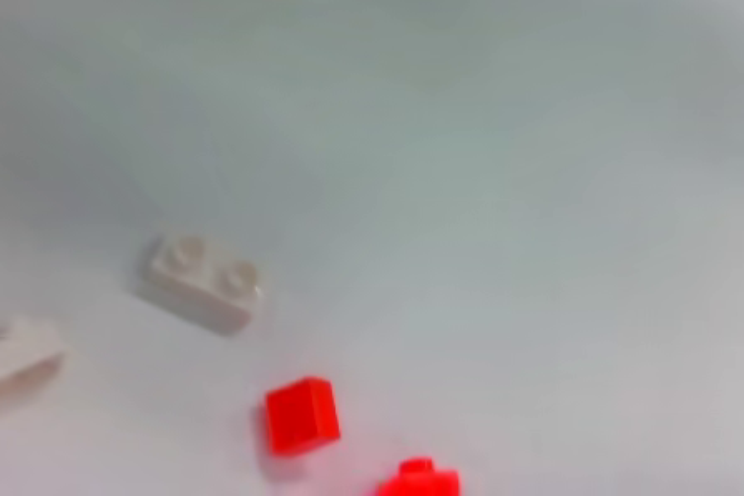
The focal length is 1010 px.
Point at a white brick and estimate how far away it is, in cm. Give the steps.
Pixel: (203, 281)
Edge pixels: (143, 254), (256, 307)
Size in the image = sqrt((256 - 143)^2 + (307 - 254)^2) = 125 px
True size: about 3.6 cm
Distance = focal length * true size / size in the image = 1010 * 3.6 / 125 = 29.1 cm
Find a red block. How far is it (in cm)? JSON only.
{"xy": [303, 415], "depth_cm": 26.0}
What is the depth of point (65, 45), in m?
0.317
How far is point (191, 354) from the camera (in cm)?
27.3
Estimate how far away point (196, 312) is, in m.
0.279
